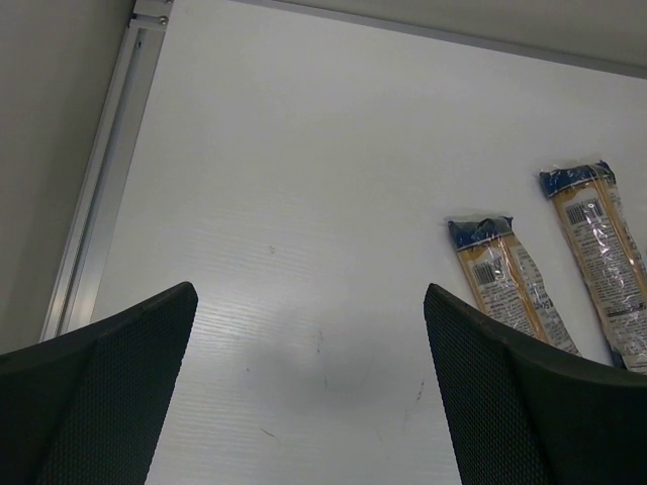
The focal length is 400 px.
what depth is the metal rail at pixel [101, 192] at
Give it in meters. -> roughly 0.396 m
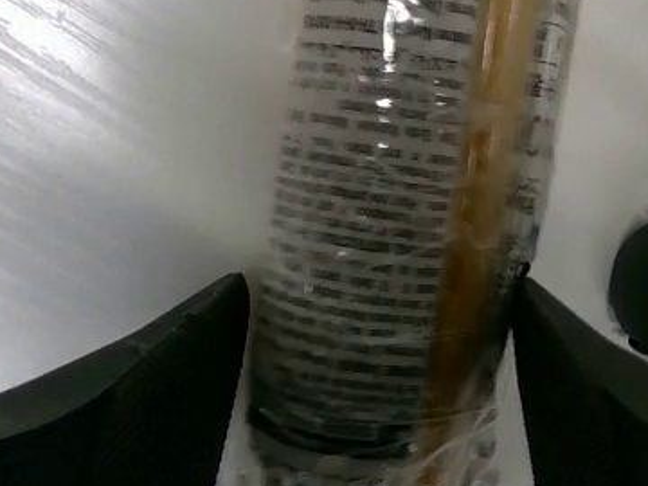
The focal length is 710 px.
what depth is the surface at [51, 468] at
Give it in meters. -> roughly 0.078 m
